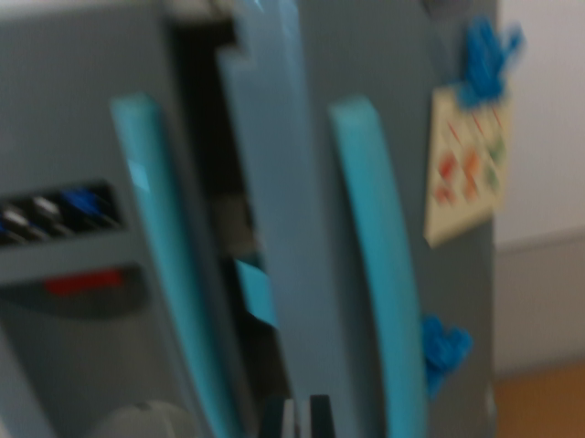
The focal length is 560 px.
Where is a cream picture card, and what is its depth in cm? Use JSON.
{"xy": [468, 151], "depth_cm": 29.9}
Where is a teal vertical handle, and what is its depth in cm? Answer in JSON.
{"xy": [364, 155], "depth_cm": 21.8}
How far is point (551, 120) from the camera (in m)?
0.517
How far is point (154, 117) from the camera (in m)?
0.272
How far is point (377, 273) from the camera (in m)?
0.237
